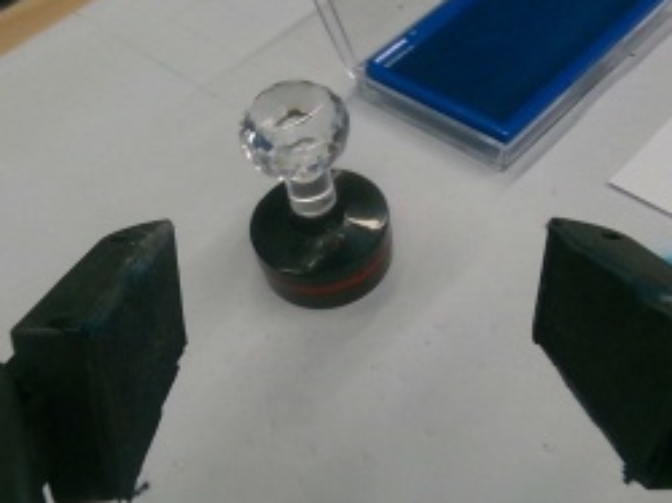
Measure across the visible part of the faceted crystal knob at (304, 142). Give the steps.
True span ≈ 3.0 cm
Edge pixels: (269, 174), (343, 108)
Apparent span = sqrt((343 - 269)^2 + (174 - 108)^2) = 99 px
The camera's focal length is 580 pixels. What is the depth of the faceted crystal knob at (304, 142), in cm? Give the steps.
Depth = focal length * true span / apparent span = 580 * 3.0 / 99 = 17.6 cm
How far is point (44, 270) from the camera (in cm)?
25.4
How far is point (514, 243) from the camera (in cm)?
22.4
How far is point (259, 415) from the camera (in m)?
0.20
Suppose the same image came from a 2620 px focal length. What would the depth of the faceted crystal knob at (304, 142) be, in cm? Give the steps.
Depth = focal length * true span / apparent span = 2620 * 3.0 / 99 = 79.4 cm
